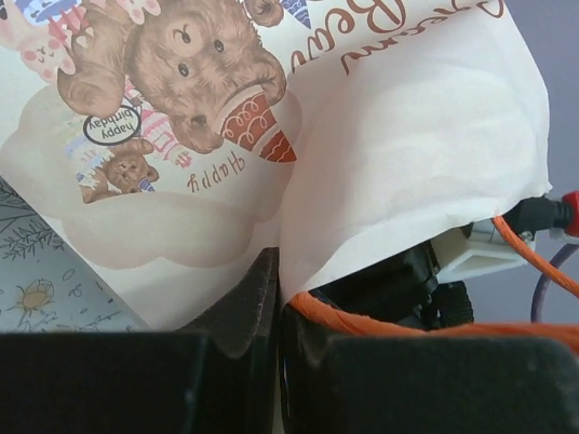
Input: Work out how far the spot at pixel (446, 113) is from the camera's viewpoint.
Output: That's 13.9 cm.
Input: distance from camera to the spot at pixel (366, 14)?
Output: It's roughly 16.4 cm from the lens.
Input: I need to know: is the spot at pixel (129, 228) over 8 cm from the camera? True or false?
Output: True.
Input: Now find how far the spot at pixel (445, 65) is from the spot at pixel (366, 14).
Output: I get 4.1 cm.
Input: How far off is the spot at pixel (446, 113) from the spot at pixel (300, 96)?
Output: ~5.3 cm
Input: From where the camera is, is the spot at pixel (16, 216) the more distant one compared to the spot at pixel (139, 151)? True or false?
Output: True.
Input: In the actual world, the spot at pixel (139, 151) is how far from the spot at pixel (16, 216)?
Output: That's roughly 16.1 cm.
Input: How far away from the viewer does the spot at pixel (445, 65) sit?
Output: About 14.4 cm.
